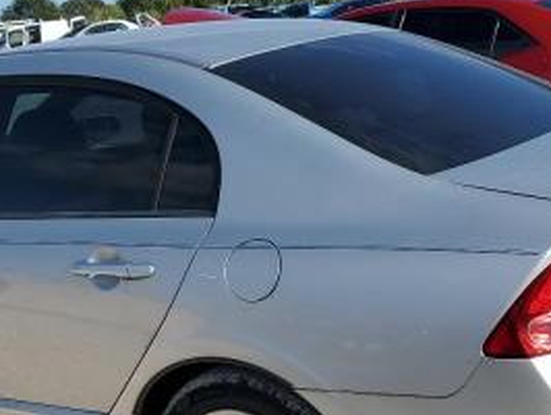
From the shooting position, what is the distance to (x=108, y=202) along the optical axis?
318cm

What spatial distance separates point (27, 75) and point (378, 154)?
4.26ft

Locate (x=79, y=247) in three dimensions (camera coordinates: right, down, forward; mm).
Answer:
(-574, 118, 3137)

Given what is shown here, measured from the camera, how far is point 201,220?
2.94 metres

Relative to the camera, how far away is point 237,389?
2827mm

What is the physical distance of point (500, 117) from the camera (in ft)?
10.8

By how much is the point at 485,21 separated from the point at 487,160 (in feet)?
17.3

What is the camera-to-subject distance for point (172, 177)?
3072 mm

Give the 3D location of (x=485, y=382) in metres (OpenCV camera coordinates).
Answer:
(0.48, 0.40, 2.46)

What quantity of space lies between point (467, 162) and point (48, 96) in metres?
1.36

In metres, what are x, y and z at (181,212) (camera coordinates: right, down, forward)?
(-0.26, 0.01, 3.00)

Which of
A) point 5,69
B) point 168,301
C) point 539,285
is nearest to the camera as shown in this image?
point 539,285

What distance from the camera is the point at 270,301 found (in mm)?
2716

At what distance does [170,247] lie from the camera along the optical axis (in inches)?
116

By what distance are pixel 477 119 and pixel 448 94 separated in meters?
0.18

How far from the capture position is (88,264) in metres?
3.08

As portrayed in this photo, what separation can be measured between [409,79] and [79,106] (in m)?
1.02

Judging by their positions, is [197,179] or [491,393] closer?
[491,393]

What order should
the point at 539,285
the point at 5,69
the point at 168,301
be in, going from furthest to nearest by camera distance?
the point at 5,69, the point at 168,301, the point at 539,285

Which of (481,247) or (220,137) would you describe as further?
(220,137)

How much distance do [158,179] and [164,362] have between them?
534 mm

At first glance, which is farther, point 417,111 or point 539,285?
point 417,111

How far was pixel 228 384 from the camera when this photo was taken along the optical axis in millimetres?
2836
